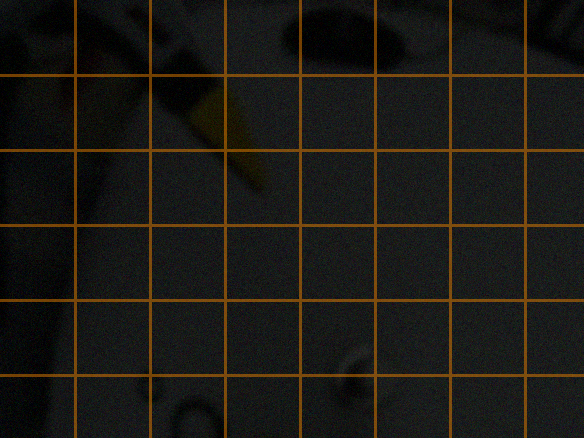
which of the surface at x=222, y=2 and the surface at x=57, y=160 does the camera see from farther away The surface at x=222, y=2 is farther.
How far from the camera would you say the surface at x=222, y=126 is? The surface at x=222, y=126 sits about 15.4cm away.
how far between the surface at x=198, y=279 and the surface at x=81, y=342 About 10.0cm, straight-line.
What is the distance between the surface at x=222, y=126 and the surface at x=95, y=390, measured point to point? My estimate is 18.8cm.
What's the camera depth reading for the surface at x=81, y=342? 21.6cm or so.
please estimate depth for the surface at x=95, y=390 About 20.0cm.
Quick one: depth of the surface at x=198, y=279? 22.9cm.
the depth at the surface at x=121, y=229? About 25.3cm.
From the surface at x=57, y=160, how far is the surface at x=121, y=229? Approximately 8.2cm.
